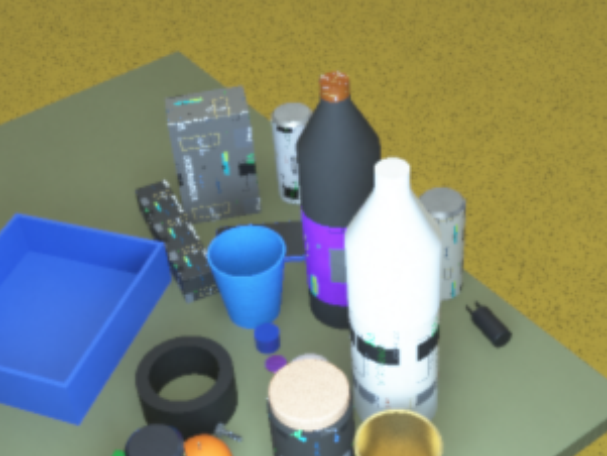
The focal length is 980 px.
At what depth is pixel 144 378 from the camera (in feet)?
3.387

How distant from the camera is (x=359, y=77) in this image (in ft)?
9.204

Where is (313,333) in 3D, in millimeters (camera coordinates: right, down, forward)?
(11, 122, 1130)

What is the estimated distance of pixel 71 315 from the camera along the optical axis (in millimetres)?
1173

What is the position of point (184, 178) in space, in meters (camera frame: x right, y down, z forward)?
(-0.152, -0.063, 1.240)

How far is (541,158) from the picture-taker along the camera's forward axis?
2.464 metres

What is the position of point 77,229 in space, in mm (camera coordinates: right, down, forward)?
(-282, 1, 1204)

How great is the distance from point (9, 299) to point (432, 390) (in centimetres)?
54.1

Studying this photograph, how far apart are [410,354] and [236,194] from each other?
0.415 m

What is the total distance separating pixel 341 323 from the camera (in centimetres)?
112.6

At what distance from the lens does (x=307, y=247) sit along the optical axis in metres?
1.081

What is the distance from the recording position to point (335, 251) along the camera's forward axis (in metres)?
1.052

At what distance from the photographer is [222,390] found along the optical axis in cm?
101.3

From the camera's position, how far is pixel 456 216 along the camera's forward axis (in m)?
1.072
